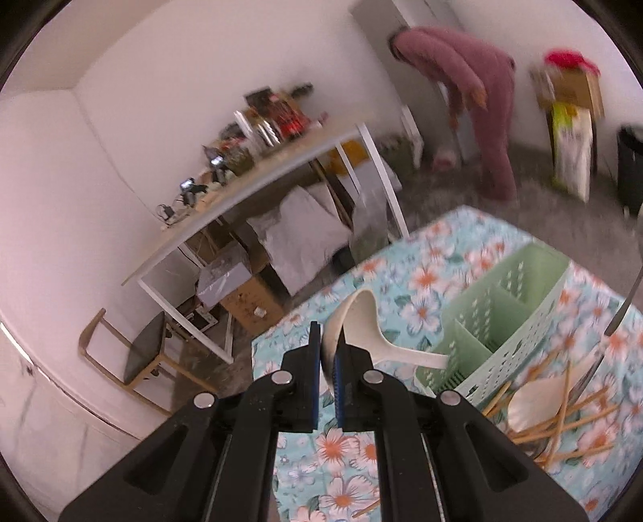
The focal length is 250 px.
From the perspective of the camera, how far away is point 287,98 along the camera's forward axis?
142.3cm

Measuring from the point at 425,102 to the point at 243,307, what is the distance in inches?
76.47

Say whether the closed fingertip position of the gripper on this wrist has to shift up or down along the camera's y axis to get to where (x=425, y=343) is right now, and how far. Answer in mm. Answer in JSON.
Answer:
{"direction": "down", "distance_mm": 64}

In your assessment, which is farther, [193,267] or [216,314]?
[193,267]

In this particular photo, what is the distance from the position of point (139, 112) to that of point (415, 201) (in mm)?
2408

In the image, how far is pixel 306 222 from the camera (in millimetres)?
1383

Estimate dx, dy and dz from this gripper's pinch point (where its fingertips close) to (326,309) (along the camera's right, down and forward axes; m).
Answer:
(0.009, 0.033, 0.299)

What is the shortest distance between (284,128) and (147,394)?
165.8 centimetres

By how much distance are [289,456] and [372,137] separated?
7.063 feet

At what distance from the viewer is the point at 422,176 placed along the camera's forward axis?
1745 millimetres

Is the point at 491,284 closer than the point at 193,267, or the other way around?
the point at 491,284

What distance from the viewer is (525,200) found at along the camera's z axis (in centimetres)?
101.8

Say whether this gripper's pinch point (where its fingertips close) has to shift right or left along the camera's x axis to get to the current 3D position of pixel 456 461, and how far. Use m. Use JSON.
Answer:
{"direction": "right", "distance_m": 0.036}

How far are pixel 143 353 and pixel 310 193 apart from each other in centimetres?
126.7

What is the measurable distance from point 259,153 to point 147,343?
1112 millimetres

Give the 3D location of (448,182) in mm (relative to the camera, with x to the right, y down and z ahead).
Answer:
(903, -628, 1513)

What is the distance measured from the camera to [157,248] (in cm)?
82.4

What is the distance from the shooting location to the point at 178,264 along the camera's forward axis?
2022mm

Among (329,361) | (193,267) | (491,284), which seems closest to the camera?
(329,361)

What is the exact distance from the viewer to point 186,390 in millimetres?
1216

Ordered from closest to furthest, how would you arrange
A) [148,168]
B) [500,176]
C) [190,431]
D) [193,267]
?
1. [190,431]
2. [500,176]
3. [148,168]
4. [193,267]

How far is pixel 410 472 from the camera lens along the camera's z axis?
42 millimetres

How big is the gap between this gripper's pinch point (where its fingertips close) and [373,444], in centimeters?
20.1

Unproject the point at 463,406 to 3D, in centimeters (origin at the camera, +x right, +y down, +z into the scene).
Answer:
(4.5, 4.3, 6.0)

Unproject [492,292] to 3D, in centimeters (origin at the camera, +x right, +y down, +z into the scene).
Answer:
(17.0, 2.1, 20.4)

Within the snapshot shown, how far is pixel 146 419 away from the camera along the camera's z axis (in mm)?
946

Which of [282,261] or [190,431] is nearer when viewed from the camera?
[190,431]
